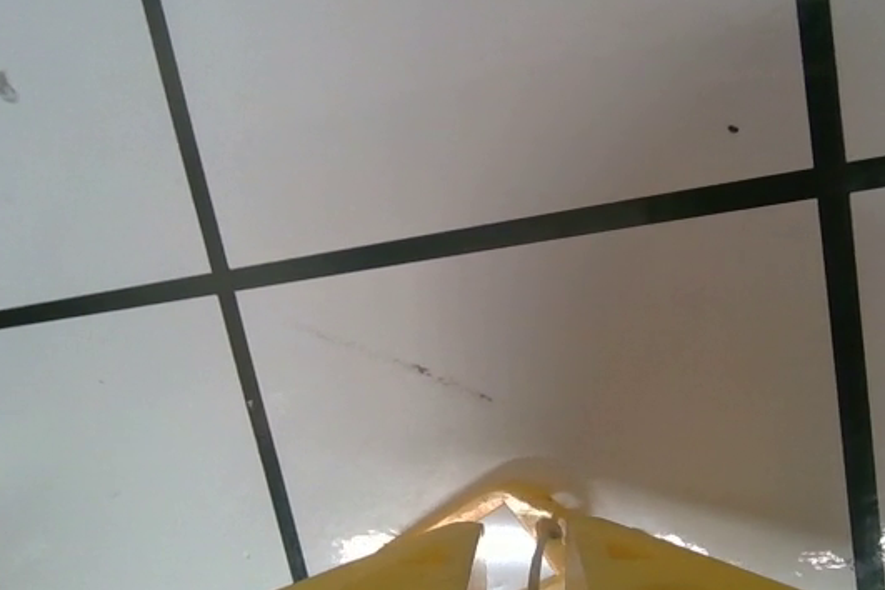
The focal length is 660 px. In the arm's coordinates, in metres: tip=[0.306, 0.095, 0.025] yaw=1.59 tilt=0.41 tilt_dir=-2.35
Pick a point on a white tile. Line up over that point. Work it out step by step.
White tile: at (405, 69)
Spot straight below the gripper: (553, 503)
Gap right in the image ≈ -0.022 m
Gap up in the image ≈ 0.068 m
Image right, in the arm's axes = (cos(yaw), sin(yaw)) = (cos(1.59), sin(1.59)) = (-0.019, 1.000)
Image up, in the arm's axes = (-sin(yaw), cos(yaw)) = (-1.000, -0.019)
Move = gap right × image right + gap up × image up = -0.022 × (-0.019, 1.000) + 0.068 × (-1.000, -0.019) = (-0.068, -0.023) m
New position = tip + move = (0.306, 0.095) + (-0.068, -0.023) = (0.238, 0.072) m
Length of the move = √((-0.068)² + (-0.023)²) = 0.072 m
Lined up before the move (within 0.02 m)? 0.072 ≥ 0.02, so no
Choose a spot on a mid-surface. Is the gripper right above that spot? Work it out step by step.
Mid-surface: at (320, 257)
Spot straight below the gripper: (553, 503)
Gap right in the image ≈ -0.039 m
Gap up in the image ≈ 0.040 m
Image right, in the arm's axes = (cos(yaw), sin(yaw)) = (cos(1.59), sin(1.59)) = (-0.019, 1.000)
Image up, in the arm's axes = (-sin(yaw), cos(yaw)) = (-1.000, -0.019)
Move = gap right × image right + gap up × image up = -0.039 × (-0.019, 1.000) + 0.040 × (-1.000, -0.019) = (-0.039, -0.040) m
New position = tip + move = (0.306, 0.095) + (-0.039, -0.040) = (0.267, 0.055) m
Length of the move = √((-0.039)² + (-0.040)²) = 0.056 m
Lined up (within 0.02 m)? 0.056 ≥ 0.02, so no
